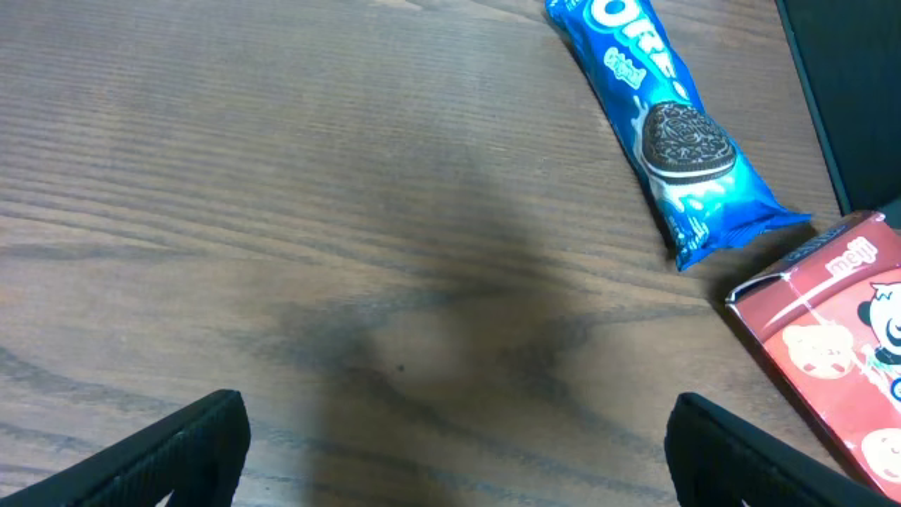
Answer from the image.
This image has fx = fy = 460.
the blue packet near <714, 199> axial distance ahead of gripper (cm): 12
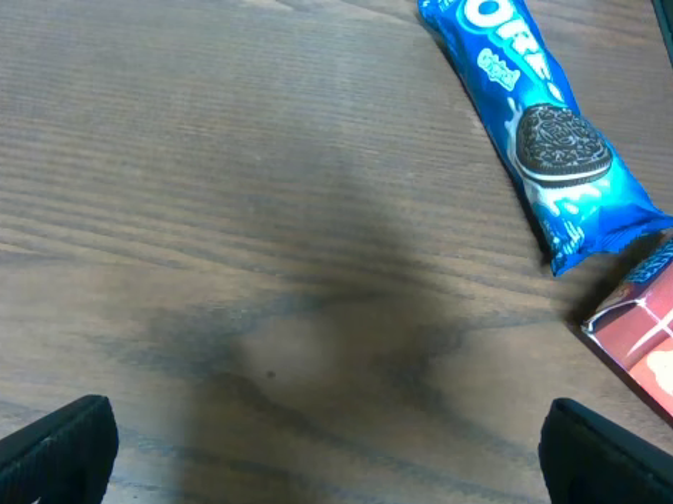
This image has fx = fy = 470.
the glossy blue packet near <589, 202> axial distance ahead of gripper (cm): 12
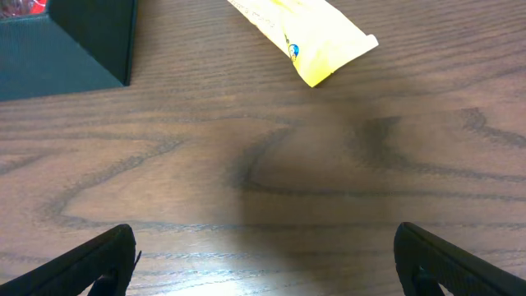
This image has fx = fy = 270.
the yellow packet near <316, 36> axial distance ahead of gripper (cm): 13
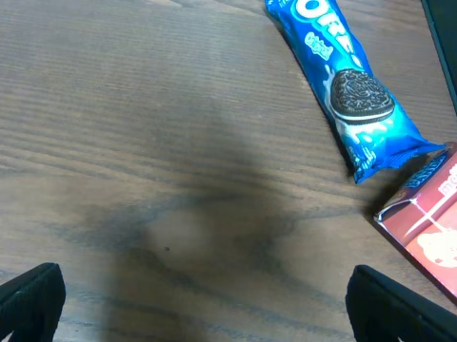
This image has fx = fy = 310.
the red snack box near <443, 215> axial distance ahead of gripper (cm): 8
